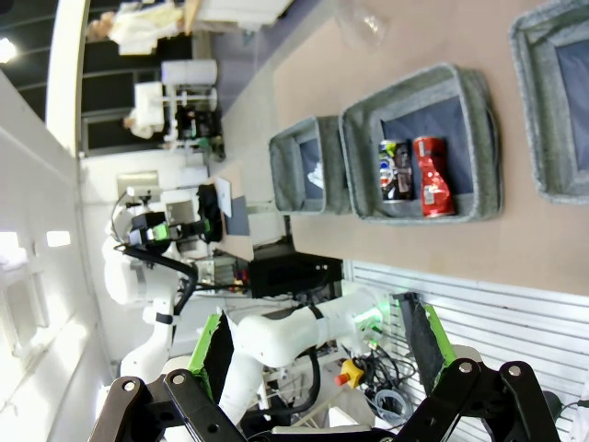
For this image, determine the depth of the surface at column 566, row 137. About 1.0 feet from the camera.
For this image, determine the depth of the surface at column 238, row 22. About 9.3 feet from the camera.
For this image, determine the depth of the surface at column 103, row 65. About 16.9 feet from the camera.
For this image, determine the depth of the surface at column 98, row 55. About 16.6 feet from the camera.
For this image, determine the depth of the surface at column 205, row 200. About 8.1 feet from the camera.
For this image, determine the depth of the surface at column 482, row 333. About 2.1 feet from the camera.
